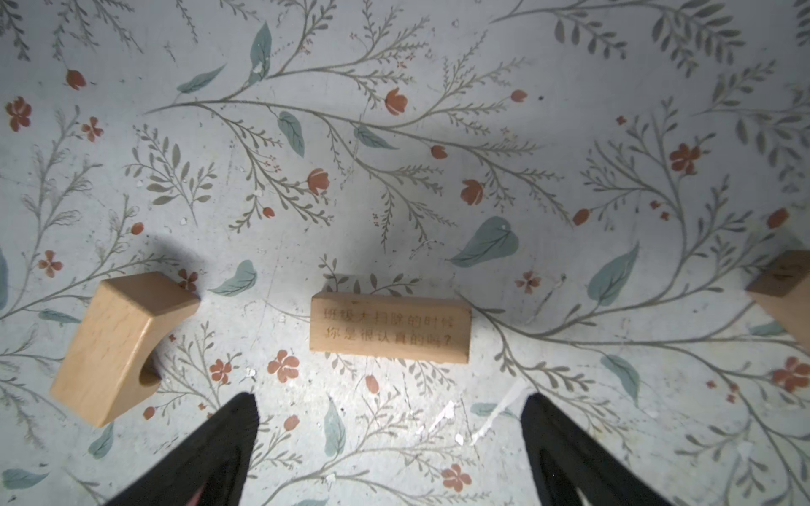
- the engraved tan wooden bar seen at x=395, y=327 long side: 0.074 metres
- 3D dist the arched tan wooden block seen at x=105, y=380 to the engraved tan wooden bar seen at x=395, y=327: 0.134 metres
